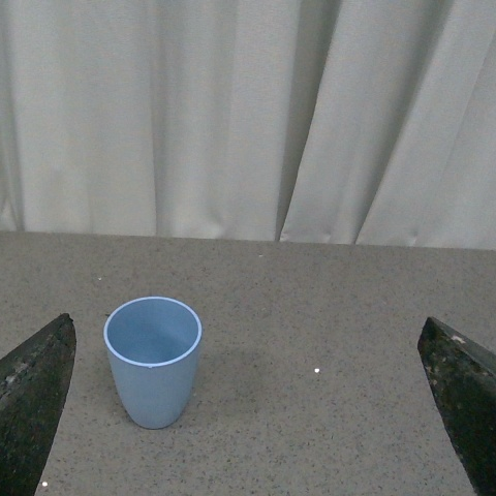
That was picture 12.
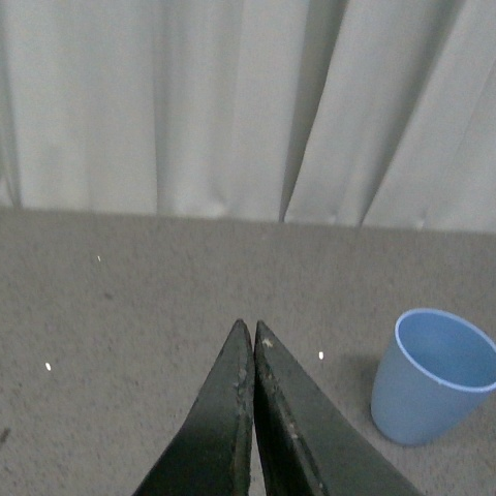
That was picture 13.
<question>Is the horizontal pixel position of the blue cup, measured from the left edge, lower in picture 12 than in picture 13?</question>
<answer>Yes.</answer>
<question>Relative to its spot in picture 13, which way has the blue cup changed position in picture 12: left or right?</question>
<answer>Left.</answer>
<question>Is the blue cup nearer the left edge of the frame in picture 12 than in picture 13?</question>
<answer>Yes.</answer>
